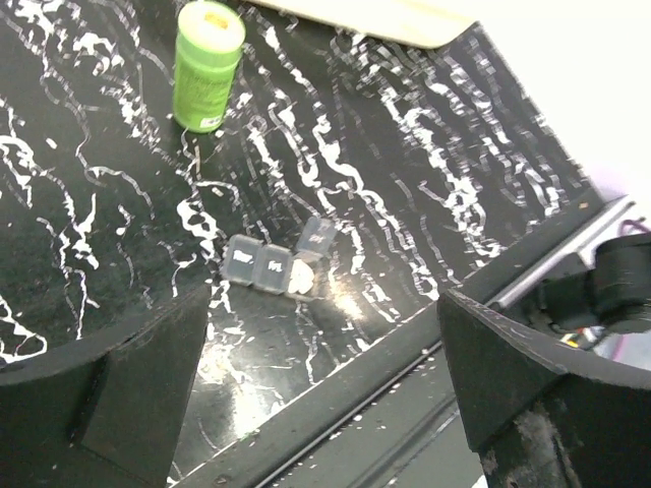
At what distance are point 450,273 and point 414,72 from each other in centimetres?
28.5

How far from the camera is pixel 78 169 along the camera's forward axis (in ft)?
1.088

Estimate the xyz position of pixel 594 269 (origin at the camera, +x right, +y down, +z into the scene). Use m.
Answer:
(0.274, 0.023, 0.402)

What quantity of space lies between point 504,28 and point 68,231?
71.9cm

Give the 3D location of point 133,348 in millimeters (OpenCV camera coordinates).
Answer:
(-46, 24, 93)

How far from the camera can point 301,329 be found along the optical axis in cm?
36.0

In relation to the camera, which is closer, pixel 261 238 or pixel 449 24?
pixel 261 238

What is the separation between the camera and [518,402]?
0.088 meters

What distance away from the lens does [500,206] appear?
1.697 ft

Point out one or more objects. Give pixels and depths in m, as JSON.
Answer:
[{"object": "green cylindrical bottle", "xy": [205, 66], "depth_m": 0.308}, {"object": "small dark rectangular pill box", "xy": [267, 266], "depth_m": 0.343}]

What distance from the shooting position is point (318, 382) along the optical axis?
35.1cm

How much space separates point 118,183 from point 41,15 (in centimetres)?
18.1

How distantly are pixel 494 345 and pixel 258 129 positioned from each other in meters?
0.365

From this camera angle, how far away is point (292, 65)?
46.0 cm

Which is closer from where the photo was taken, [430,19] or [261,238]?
[261,238]

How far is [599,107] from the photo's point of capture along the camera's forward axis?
0.618 m

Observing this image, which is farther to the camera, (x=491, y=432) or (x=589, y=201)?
(x=589, y=201)

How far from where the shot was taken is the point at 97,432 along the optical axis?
79 mm
